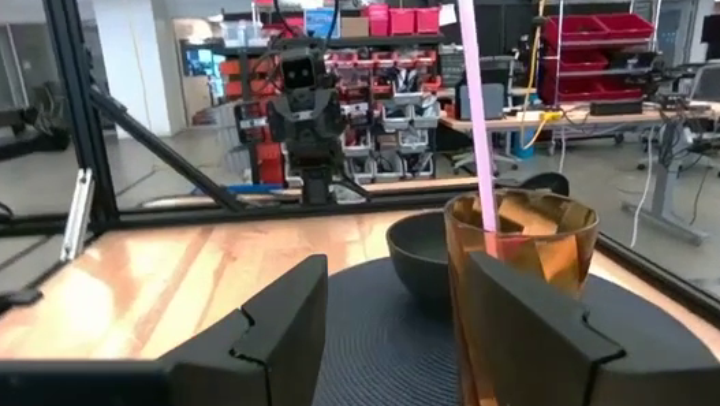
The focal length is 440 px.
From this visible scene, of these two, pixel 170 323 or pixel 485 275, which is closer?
pixel 485 275

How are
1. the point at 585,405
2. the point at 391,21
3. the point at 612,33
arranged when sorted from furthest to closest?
the point at 612,33 > the point at 391,21 > the point at 585,405

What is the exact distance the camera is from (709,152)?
13.634 feet

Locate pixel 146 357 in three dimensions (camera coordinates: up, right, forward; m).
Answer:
(-0.143, -0.197, 0.404)

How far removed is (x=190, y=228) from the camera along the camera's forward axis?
717 mm

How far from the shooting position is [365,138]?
7.697 ft

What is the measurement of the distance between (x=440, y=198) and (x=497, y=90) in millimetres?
1775

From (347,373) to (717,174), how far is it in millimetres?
4667

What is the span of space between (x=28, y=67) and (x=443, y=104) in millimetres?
4863

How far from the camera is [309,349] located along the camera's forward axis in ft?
0.272

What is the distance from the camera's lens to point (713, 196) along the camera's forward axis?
3372mm

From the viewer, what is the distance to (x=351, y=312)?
46.0 cm

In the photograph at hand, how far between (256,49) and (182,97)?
322.8 cm

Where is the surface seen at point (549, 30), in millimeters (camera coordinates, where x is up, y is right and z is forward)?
(1780, 1963, 4544)

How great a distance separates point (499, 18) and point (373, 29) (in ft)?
10.226

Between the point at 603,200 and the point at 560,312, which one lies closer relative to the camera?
the point at 560,312

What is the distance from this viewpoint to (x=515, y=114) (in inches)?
98.22

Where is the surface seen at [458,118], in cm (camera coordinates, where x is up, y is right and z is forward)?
(45.9, 53.1, 239.1)

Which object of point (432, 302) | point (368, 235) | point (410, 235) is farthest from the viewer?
point (368, 235)

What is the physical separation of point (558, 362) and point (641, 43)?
570.7 cm

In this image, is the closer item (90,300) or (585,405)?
(585,405)

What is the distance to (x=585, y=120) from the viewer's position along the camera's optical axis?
90.55 inches

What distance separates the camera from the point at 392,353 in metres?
0.395
